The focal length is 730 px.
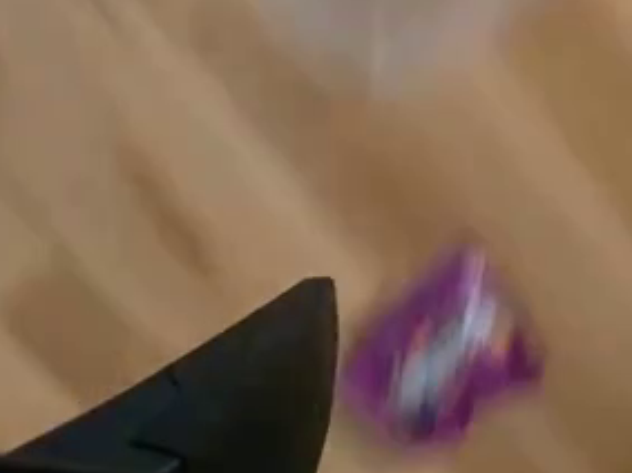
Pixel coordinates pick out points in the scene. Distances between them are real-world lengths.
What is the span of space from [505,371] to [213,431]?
29.5 cm

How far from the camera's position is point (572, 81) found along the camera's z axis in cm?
32.7

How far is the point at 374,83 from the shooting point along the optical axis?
334mm

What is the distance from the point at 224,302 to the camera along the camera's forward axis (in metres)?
0.346

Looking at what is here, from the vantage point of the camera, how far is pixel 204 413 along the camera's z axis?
6.7cm

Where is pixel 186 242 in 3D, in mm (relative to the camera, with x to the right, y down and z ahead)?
(-56, 2, 345)

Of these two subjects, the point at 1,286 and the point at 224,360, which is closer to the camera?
the point at 224,360

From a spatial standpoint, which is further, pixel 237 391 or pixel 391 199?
pixel 391 199

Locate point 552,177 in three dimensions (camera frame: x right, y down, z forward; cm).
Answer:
(11.3, -2.8, 33.1)

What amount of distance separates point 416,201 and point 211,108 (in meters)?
0.103

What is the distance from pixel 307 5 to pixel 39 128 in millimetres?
131

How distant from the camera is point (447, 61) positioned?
33.1 centimetres

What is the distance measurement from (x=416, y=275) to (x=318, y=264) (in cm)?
4.6

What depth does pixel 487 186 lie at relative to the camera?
334 mm

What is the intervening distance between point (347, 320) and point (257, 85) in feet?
0.379

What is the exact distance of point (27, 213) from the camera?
34.9 centimetres

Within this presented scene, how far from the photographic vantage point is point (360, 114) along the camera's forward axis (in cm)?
33.6

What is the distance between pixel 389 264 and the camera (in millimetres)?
340

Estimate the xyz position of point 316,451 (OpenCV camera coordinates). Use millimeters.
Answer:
(1, 27, 96)
